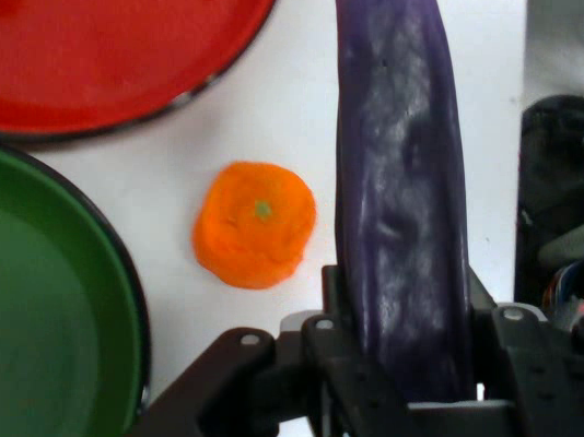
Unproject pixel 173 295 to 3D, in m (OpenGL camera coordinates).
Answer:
(-0.061, -0.040, -0.339)

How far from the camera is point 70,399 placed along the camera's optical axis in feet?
1.009

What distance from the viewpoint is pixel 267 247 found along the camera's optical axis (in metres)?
0.296

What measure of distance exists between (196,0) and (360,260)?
24.9cm

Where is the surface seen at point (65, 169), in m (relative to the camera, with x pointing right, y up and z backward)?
(-0.118, 0.025, -0.346)

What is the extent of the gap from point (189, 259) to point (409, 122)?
20.0 centimetres

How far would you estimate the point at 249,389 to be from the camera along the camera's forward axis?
5.44 inches

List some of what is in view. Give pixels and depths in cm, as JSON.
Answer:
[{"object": "eggplant", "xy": [405, 180], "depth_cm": 16.5}, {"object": "red plate", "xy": [105, 38], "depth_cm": 35.6}, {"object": "green plate", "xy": [16, 323], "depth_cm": 31.4}]

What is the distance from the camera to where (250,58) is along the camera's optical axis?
375 millimetres

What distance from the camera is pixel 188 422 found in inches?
4.48

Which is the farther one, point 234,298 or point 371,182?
point 234,298

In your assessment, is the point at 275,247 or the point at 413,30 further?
the point at 275,247

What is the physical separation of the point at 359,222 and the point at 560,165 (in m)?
0.832

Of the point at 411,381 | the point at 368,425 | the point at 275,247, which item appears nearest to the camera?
the point at 368,425

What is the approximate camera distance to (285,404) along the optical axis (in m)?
0.146

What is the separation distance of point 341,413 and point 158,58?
0.927 feet

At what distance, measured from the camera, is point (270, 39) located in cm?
37.9

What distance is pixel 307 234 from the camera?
0.305 meters
